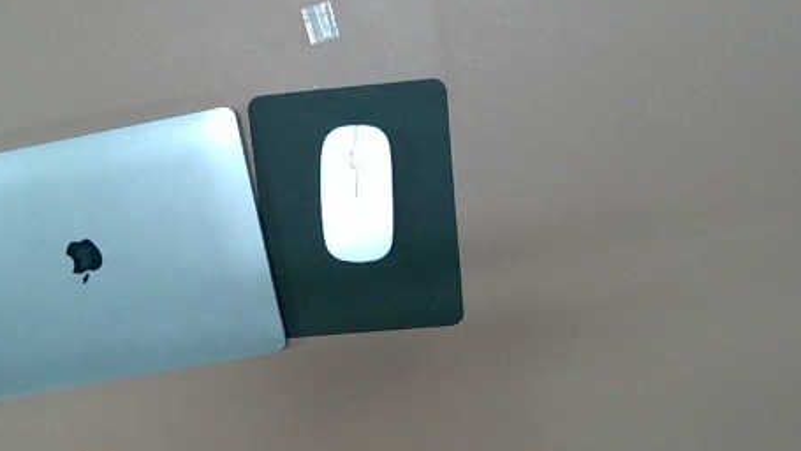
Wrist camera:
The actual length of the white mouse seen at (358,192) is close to 112 millimeters.
